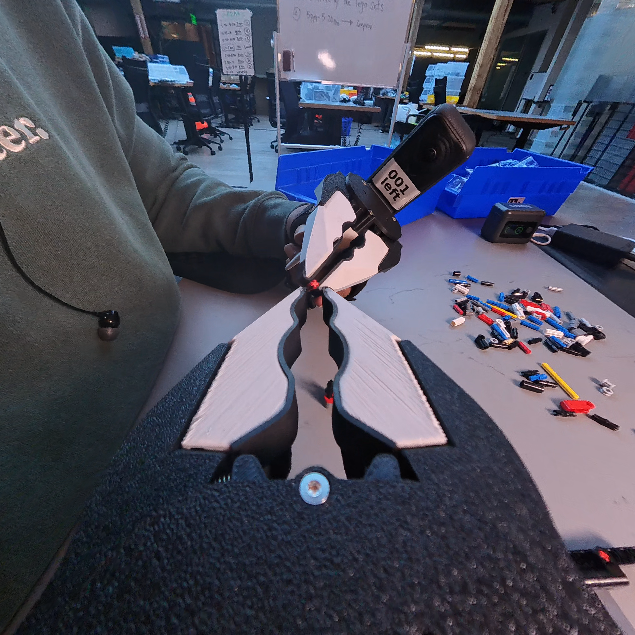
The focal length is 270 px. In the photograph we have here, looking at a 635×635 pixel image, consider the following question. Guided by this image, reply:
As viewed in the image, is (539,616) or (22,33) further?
(22,33)

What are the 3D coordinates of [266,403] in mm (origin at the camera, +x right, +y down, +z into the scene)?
(-14, 24, 73)

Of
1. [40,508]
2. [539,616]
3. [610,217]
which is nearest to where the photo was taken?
[539,616]

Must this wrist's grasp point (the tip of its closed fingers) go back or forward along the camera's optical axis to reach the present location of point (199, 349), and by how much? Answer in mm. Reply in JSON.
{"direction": "forward", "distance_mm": 109}

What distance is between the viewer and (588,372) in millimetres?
262

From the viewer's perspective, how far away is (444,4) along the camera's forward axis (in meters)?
4.841

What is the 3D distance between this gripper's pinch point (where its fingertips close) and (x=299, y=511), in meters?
0.115

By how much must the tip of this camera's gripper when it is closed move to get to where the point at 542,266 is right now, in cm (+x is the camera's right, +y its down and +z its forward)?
(36.1, -6.8, 27.5)

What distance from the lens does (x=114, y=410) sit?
0.628ft

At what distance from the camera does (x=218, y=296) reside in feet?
1.075

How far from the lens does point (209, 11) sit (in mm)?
4629

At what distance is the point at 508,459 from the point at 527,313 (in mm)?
346

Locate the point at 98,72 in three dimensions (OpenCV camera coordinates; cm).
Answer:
(-19.1, -21.4, 23.3)

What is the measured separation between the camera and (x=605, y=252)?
43.6cm

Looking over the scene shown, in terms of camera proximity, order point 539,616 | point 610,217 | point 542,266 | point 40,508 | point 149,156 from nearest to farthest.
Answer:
point 539,616 < point 40,508 < point 149,156 < point 542,266 < point 610,217

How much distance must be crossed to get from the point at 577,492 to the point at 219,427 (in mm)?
249

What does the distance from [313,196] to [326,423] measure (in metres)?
0.500

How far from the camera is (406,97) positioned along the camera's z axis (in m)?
3.826

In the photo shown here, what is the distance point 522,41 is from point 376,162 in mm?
7388

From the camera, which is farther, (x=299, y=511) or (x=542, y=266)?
(x=542, y=266)

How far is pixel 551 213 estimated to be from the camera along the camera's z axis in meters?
0.612

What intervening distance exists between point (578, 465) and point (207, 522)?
0.875ft

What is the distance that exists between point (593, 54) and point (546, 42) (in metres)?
1.260

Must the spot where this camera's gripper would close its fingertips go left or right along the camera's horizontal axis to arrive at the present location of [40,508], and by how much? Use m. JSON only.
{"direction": "left", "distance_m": 0.148}

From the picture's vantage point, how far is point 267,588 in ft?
0.132

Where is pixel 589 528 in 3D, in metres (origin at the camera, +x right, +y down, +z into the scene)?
(0.170, 0.131, 0.166)
